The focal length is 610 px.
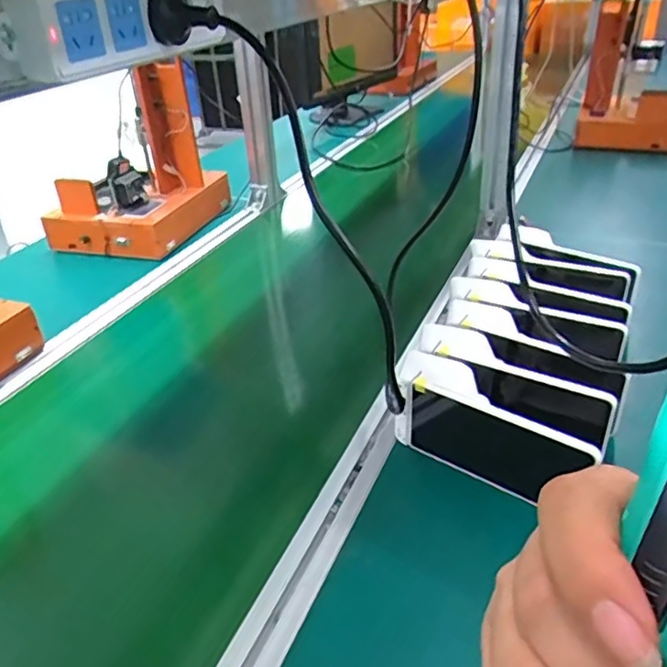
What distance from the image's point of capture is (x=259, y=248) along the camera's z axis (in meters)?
1.207

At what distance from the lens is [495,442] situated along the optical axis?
0.545m

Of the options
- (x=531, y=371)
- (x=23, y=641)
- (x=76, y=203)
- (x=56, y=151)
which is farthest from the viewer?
(x=56, y=151)

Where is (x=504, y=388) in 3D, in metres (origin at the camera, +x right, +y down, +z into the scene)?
(0.168, 0.054, 0.604)

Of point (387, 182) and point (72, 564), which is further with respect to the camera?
point (387, 182)

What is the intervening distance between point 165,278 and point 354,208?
614 millimetres

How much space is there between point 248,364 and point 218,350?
0.251 ft

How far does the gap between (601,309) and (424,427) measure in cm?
24.6

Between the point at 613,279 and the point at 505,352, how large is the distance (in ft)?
0.724

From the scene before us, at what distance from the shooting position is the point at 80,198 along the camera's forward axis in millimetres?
999

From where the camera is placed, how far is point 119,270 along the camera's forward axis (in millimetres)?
1043

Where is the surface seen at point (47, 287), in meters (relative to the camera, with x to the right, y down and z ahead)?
(-0.502, -0.081, 1.075)

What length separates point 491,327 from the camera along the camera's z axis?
65.2 centimetres

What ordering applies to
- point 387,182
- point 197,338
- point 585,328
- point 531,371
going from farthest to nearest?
point 387,182
point 197,338
point 585,328
point 531,371

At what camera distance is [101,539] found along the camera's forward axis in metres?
0.939

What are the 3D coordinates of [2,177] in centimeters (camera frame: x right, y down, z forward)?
(-118.9, -56.1, 220.1)

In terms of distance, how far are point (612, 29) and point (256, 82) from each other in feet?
2.631

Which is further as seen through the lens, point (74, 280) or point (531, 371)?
point (74, 280)

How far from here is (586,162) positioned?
135.1cm

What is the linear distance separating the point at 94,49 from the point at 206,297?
833mm

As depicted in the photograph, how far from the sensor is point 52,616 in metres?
0.875

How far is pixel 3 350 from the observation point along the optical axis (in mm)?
725

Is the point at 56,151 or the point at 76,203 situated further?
the point at 56,151
